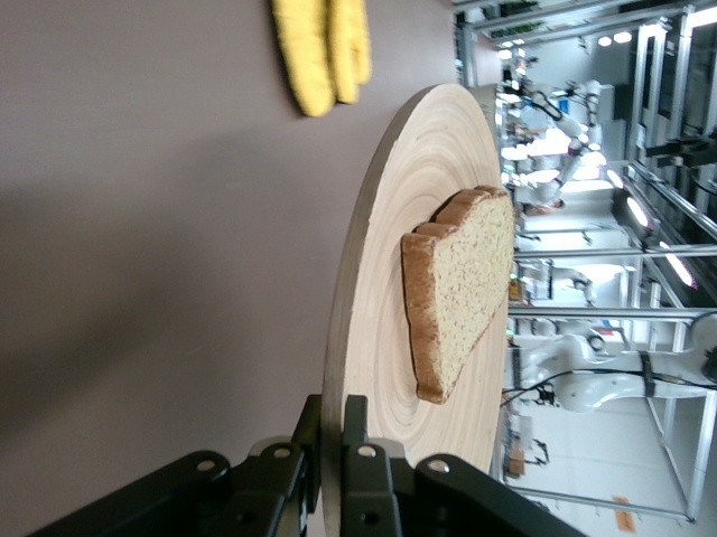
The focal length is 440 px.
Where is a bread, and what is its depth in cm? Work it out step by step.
Location: (459, 281)
Edges: (457, 192), (457, 379)
Size in pixels = 379 - 192 = 187 px
True size: about 12.2 cm
Depth = focal length * true size / size in pixels = 440 * 12.2 / 187 = 28.7 cm
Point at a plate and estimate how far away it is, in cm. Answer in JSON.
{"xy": [415, 180], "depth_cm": 22.6}
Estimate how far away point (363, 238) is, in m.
0.146
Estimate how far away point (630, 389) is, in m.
1.099
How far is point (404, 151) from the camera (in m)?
0.196
